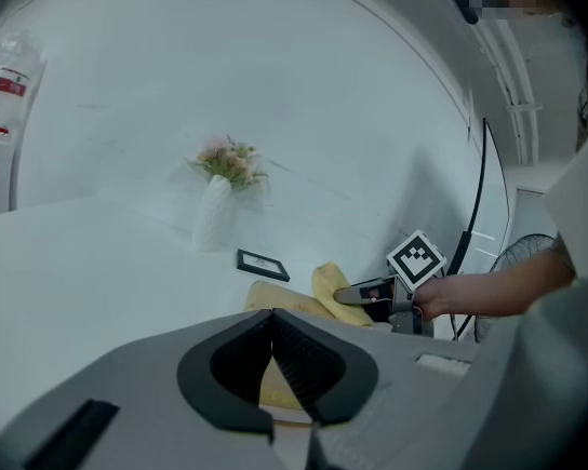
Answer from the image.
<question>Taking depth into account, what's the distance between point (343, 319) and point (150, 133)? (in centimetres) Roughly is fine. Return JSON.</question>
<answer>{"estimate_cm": 72}</answer>
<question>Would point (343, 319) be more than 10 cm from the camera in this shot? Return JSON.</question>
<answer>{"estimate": true}</answer>
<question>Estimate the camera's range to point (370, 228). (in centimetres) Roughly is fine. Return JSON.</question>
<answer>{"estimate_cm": 69}</answer>
